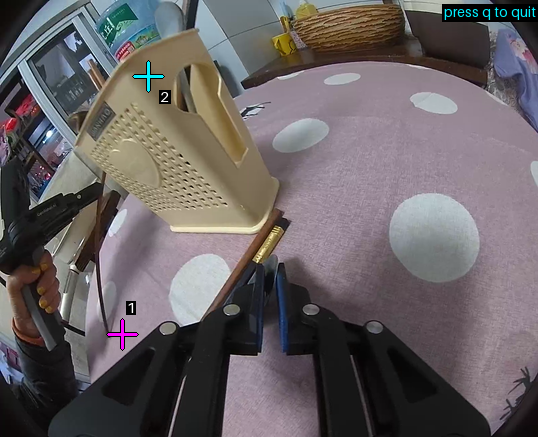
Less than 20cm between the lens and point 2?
yes
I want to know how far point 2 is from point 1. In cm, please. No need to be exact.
25cm
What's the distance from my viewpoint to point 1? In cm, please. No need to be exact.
16cm
